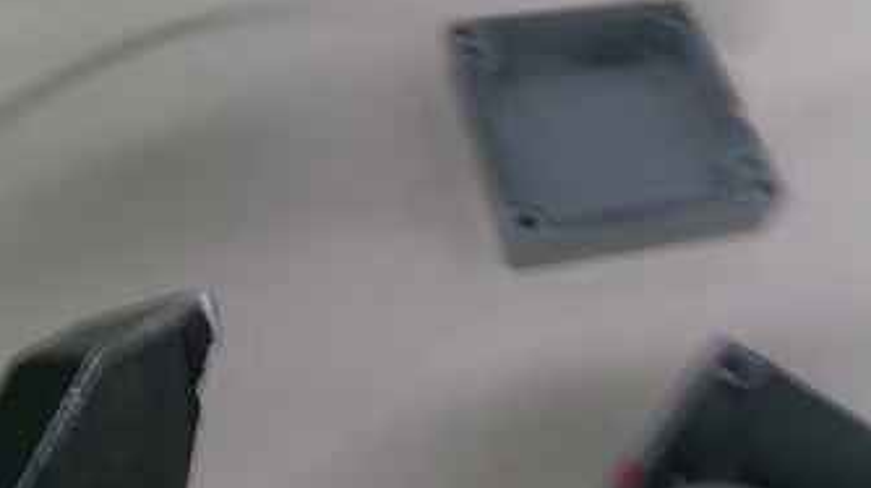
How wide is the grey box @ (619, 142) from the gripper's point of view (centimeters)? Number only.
7
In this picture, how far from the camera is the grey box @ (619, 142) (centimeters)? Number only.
27
